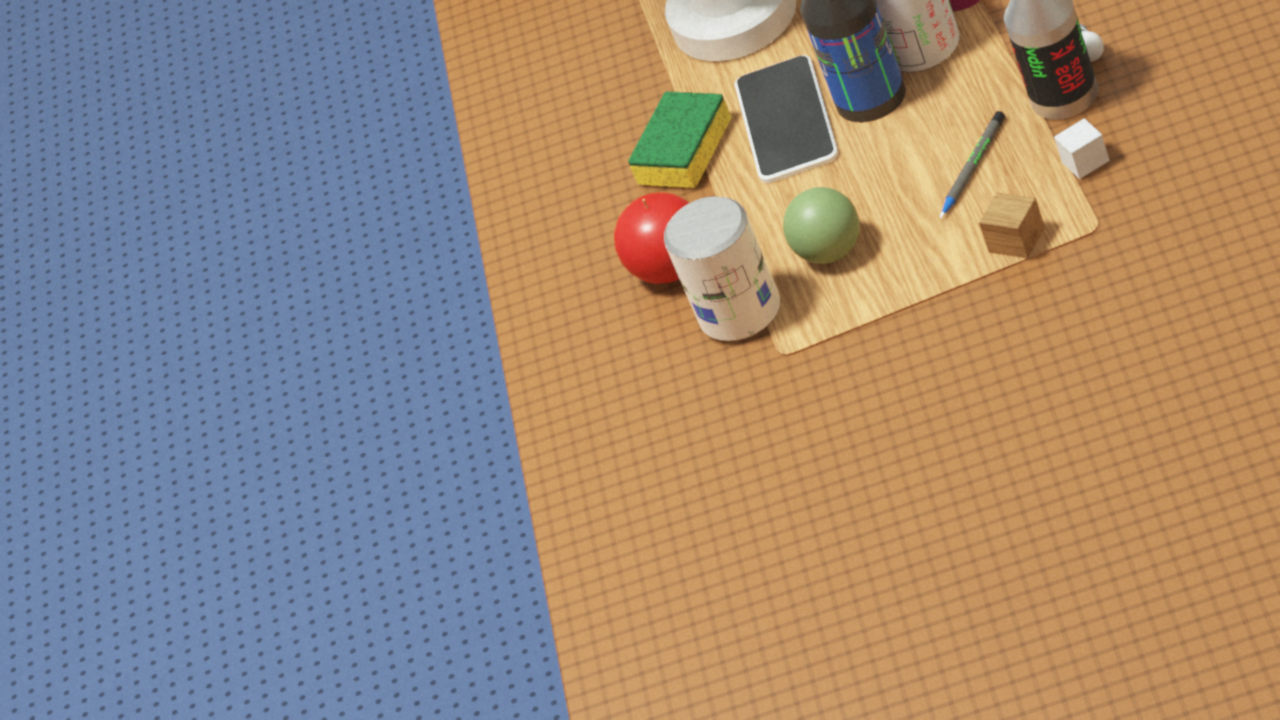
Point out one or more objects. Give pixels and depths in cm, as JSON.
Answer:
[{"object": "pen", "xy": [973, 161], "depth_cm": 300.8}, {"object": "ball", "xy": [821, 225], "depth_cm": 294.3}]

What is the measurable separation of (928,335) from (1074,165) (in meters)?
0.206

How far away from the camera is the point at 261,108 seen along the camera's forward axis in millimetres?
4874

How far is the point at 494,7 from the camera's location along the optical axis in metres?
3.401

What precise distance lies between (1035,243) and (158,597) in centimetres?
166.6

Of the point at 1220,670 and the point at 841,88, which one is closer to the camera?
the point at 1220,670

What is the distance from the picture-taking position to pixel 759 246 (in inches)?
115.33

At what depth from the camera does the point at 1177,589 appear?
262.1 centimetres

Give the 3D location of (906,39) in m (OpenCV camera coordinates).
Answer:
(0.241, -0.290, 3.097)

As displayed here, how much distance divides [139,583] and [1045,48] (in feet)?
5.644

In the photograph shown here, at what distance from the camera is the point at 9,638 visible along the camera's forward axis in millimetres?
4279

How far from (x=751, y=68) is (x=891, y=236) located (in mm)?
297

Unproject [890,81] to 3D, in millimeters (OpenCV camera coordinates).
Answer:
(225, -251, 3084)

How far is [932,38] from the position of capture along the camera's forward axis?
3.101 m

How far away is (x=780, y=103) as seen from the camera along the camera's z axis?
3146 millimetres

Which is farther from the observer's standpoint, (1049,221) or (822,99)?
(822,99)

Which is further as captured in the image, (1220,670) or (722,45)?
(722,45)

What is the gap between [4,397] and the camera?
4.608m
